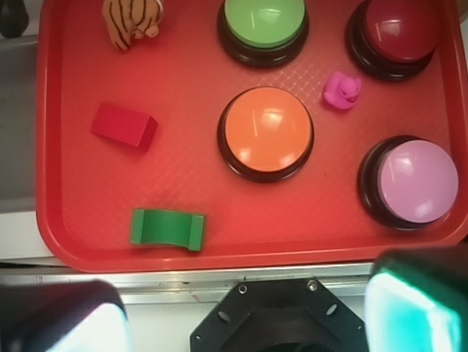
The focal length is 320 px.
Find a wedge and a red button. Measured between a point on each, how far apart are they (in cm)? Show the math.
Wedge: pixel (123, 125), depth ≈ 28.6 cm
Red button: pixel (400, 30), depth ≈ 27.7 cm
Gap across the image ≈ 26.2 cm
Depth gap = 28.6 - 27.7 = 0.9 cm
Distance = √(gap across the image² + depth gap²) = √(26.2² + 0.9²) = 26.2 cm
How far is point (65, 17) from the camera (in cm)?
30.5
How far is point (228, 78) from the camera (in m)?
0.304
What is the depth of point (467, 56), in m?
0.310
